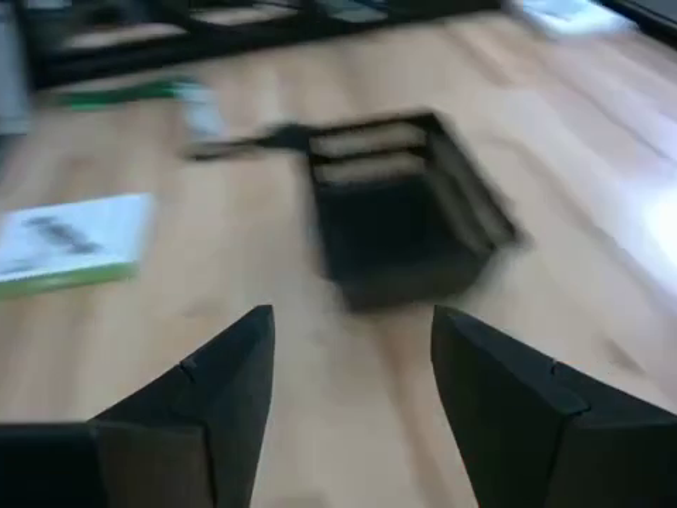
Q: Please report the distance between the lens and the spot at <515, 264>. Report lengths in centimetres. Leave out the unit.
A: 30.8
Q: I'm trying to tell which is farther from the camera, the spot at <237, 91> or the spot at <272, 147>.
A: spot at <237, 91>
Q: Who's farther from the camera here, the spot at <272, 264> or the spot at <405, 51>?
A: spot at <405, 51>
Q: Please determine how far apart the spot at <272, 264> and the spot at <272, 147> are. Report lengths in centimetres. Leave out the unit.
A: 15.1
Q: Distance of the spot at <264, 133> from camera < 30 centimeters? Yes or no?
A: No
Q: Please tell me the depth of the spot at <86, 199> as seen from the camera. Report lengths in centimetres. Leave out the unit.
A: 39.4
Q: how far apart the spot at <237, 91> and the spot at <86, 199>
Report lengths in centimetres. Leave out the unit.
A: 21.5
